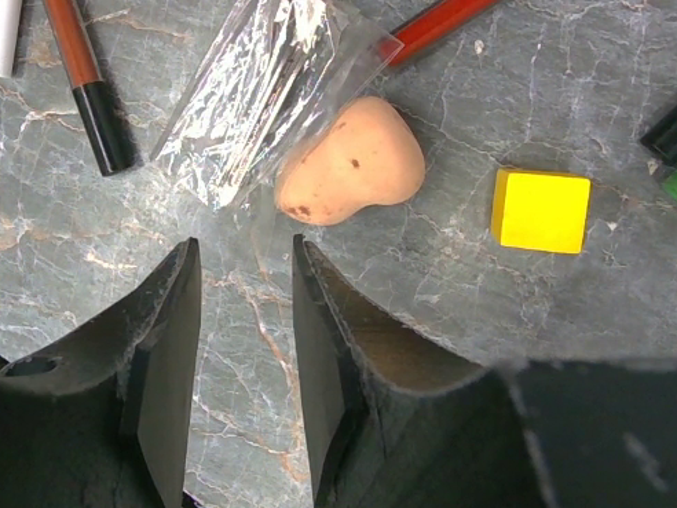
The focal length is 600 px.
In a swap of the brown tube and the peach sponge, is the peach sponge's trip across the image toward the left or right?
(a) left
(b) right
(a)
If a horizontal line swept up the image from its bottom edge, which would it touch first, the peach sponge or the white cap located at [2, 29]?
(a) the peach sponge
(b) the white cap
(a)
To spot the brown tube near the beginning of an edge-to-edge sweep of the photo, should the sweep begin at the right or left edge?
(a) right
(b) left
(b)
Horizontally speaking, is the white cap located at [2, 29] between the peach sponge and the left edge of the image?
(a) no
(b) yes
(b)
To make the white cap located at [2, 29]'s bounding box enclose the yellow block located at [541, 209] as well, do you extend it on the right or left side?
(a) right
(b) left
(a)
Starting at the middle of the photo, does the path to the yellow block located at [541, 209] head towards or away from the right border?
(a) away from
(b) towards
(b)
